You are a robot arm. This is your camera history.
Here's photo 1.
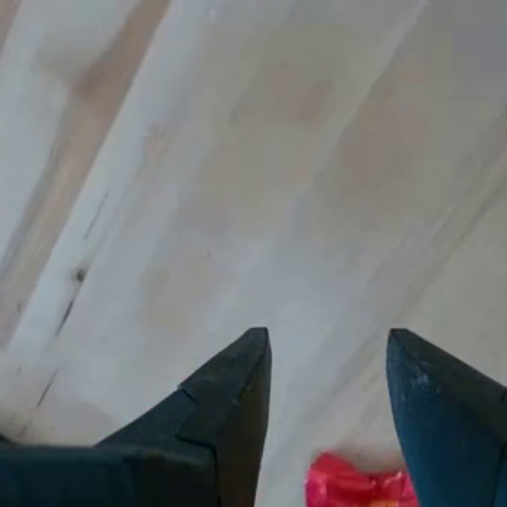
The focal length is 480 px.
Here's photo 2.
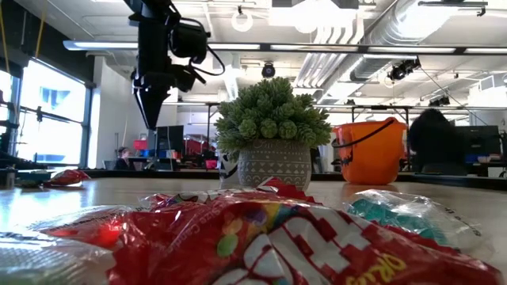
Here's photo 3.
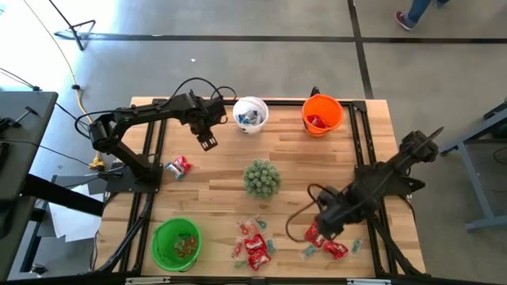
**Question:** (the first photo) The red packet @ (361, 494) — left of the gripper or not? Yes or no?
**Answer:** no

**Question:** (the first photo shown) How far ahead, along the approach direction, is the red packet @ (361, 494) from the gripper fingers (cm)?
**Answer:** 8 cm

